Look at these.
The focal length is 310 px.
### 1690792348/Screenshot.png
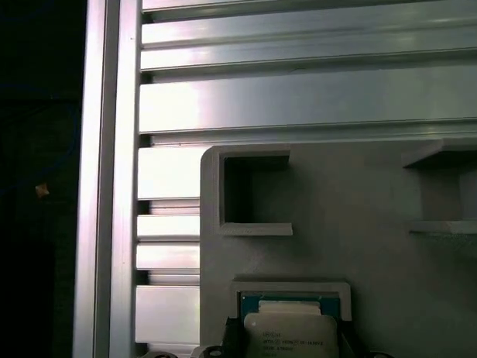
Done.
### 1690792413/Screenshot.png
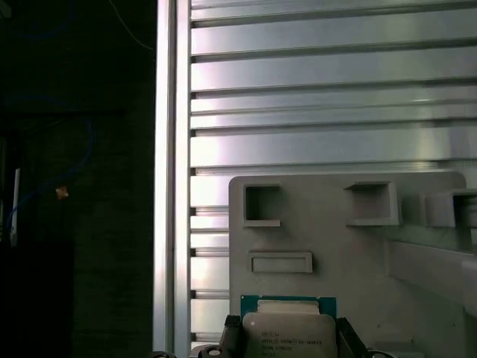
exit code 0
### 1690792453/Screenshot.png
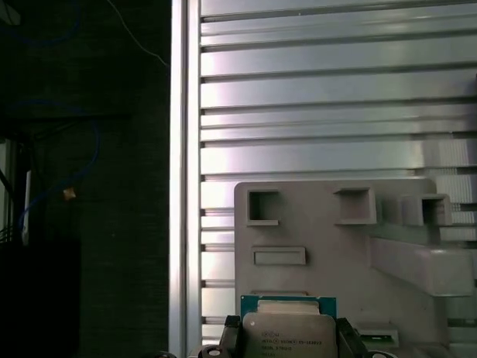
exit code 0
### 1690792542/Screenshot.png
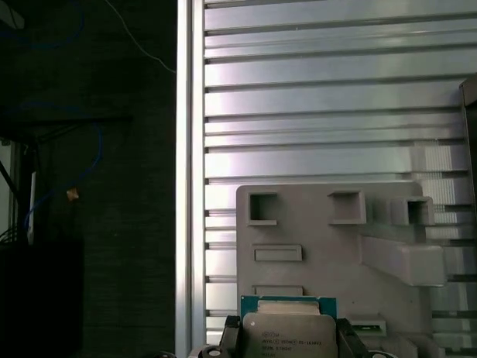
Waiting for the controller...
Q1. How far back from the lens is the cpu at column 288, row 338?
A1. ~0.137m

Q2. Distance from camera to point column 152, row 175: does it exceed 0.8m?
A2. Yep

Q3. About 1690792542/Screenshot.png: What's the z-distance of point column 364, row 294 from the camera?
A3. ~0.355m

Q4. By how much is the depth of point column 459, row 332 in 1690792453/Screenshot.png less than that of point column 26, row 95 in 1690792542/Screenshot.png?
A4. 1.075m

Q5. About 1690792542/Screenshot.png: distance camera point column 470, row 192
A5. ~0.348m

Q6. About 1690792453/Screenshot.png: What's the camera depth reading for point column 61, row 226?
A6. ~1.276m

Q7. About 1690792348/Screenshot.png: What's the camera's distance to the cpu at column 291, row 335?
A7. ~0.116m

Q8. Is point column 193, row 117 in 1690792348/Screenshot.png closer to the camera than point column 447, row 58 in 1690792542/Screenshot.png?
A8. Yep

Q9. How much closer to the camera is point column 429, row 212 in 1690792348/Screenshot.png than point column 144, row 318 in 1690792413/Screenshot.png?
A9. 1.049m

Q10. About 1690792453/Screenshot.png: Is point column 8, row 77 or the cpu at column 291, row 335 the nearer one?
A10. The cpu at column 291, row 335

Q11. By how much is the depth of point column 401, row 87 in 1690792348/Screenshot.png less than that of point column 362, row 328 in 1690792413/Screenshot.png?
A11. 0.108m

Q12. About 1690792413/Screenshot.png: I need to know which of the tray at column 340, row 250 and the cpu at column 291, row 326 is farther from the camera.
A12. The tray

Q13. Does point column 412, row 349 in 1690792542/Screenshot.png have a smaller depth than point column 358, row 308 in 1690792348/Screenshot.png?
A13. Nope

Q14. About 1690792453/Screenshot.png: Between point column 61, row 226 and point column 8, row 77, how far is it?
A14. ~0.723m

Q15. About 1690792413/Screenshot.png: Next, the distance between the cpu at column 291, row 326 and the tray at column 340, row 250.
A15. ~0.167m

